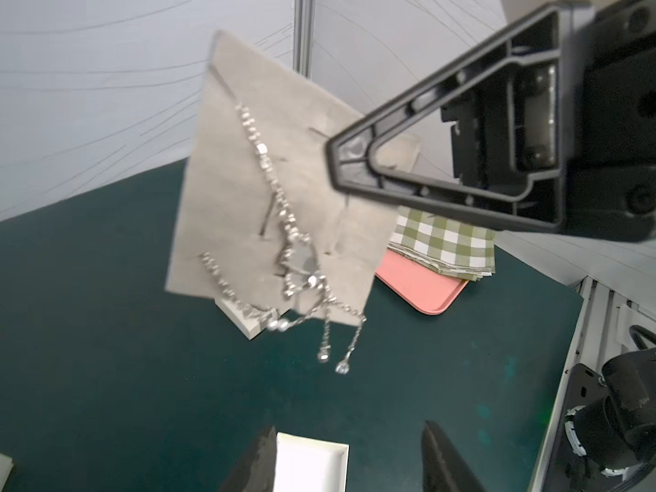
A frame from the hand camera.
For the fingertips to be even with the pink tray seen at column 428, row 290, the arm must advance 0.359m.
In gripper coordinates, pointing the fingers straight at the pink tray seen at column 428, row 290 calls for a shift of 0.125m to the right and 0.162m down.
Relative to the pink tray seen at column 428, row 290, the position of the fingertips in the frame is lower.
